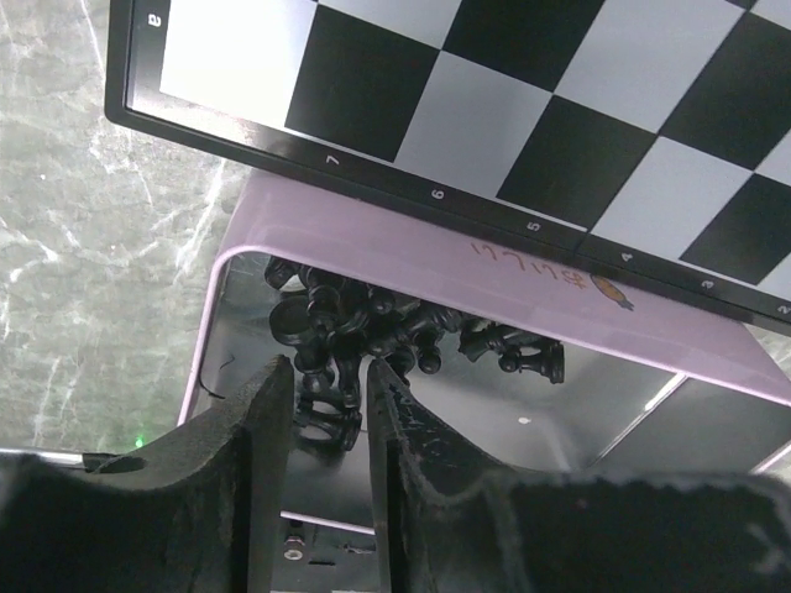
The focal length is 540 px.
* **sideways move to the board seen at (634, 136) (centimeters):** right: 8.2
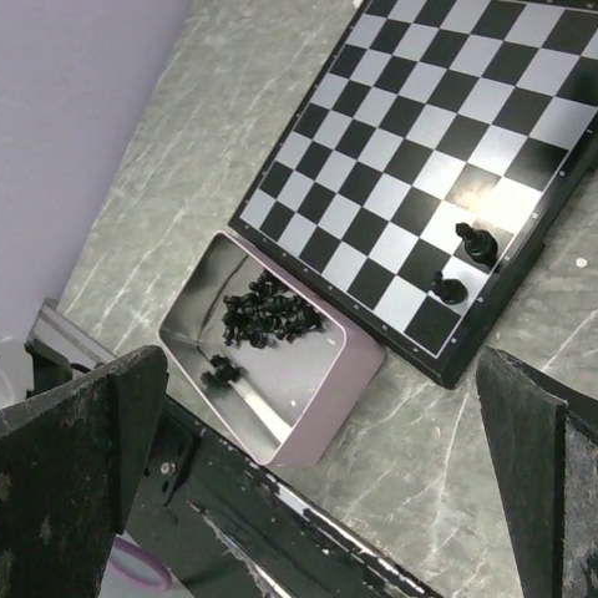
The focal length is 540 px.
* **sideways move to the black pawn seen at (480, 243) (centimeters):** right: 9.5
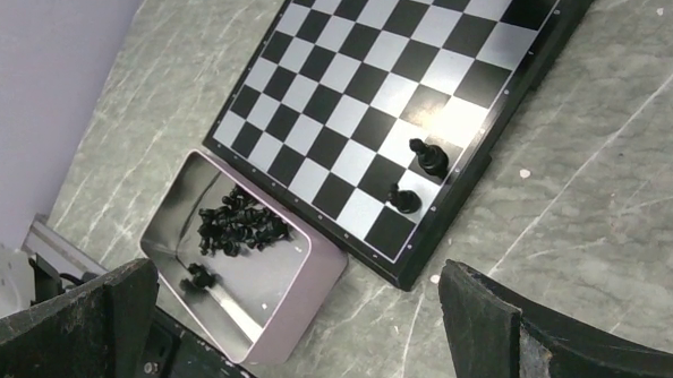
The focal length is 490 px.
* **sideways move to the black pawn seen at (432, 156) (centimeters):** right: 8.7
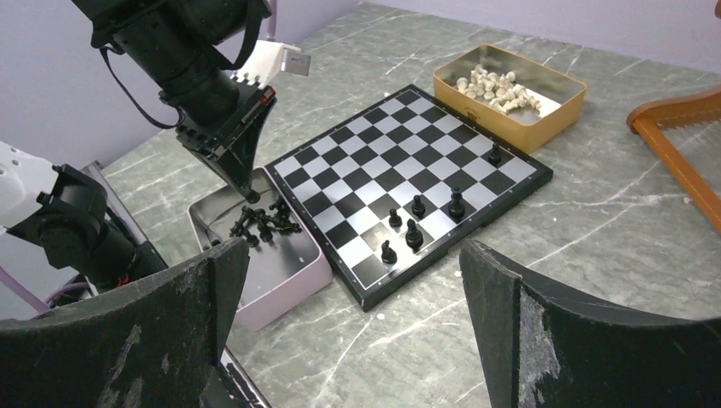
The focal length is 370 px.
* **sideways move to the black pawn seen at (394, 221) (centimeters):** right: 3.7
